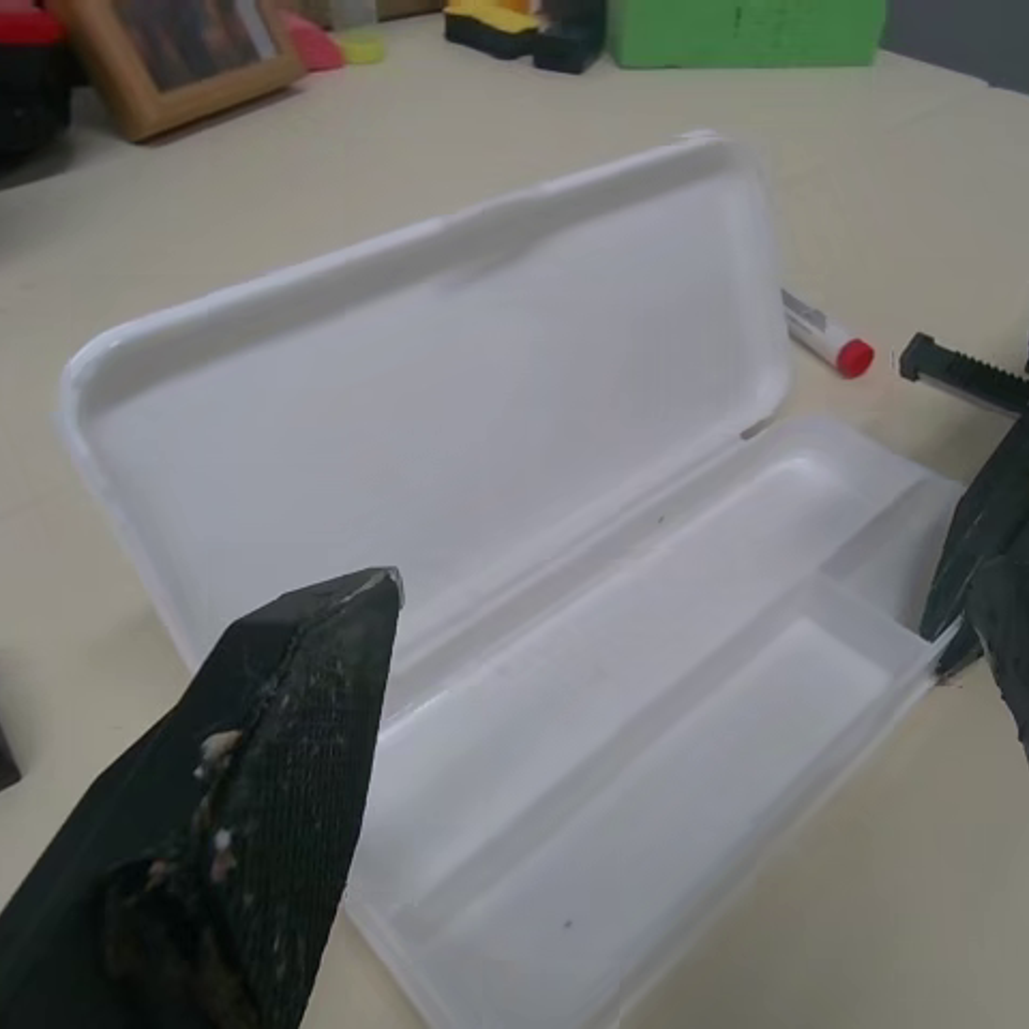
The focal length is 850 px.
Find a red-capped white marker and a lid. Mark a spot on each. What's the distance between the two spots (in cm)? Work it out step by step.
Red-capped white marker: pixel (845, 352), depth ≈ 32.3 cm
Lid: pixel (412, 341), depth ≈ 21.2 cm
Offset in the image plane ≈ 13.9 cm
Depth offset = 32.3 - 21.2 = 11.1 cm
Total distance = √(offset in the image plane² + depth offset²) = √(13.9² + 11.1²) = 17.8 cm
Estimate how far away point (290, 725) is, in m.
0.069
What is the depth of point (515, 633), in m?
0.233
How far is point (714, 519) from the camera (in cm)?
27.2
